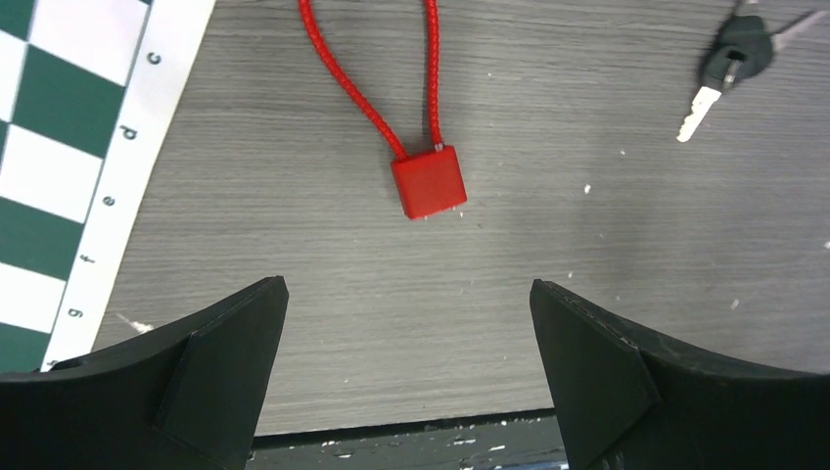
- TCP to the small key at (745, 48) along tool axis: 141 millimetres.
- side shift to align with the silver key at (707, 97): 173 millimetres to the right.
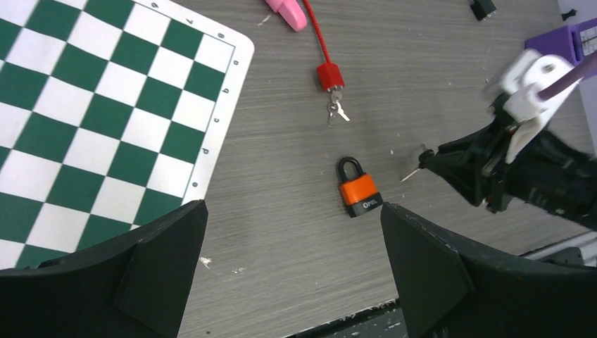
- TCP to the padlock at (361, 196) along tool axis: 129 millimetres.
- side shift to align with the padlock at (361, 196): 79 millimetres to the right.
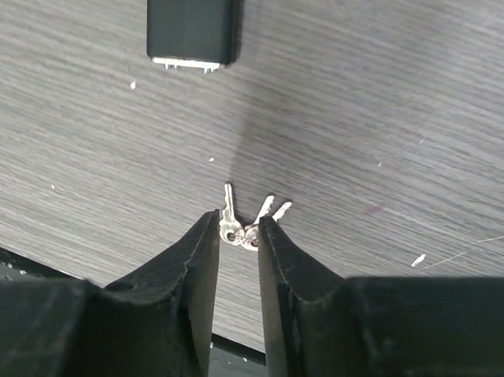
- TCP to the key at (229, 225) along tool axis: 16 millimetres.
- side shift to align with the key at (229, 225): 4 millimetres to the left.
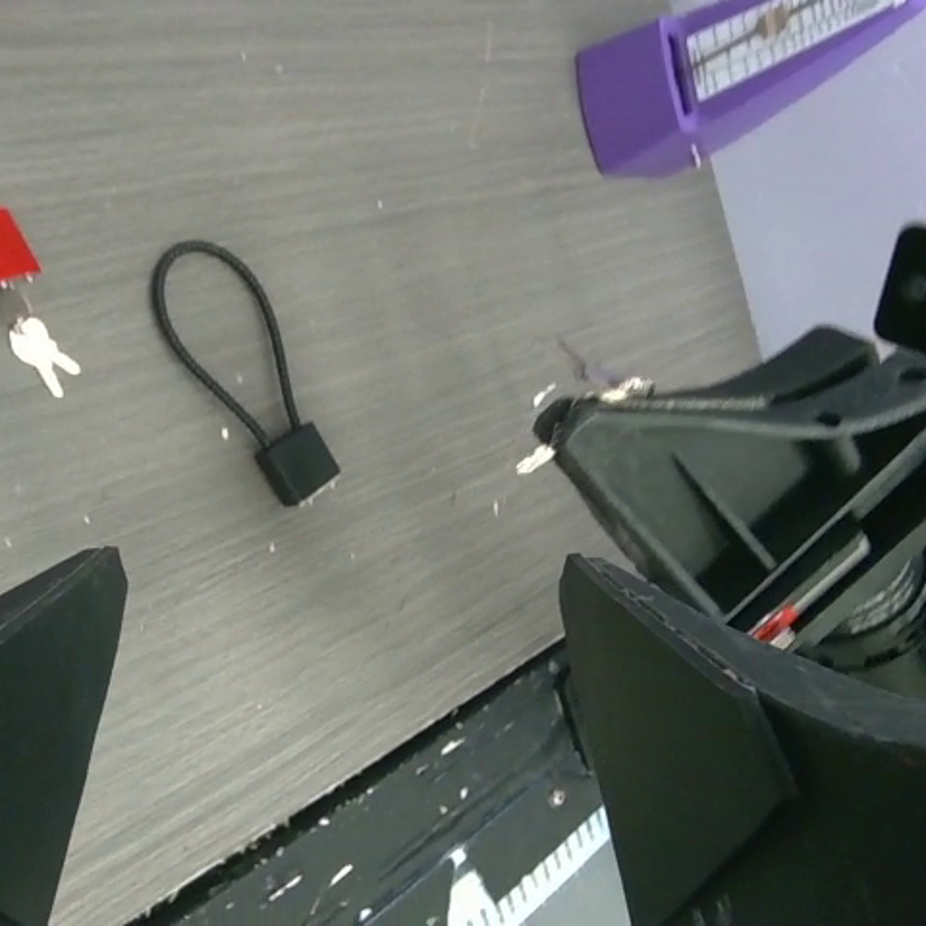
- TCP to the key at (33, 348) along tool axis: 191 millimetres.
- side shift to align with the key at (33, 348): 137 millimetres to the left.
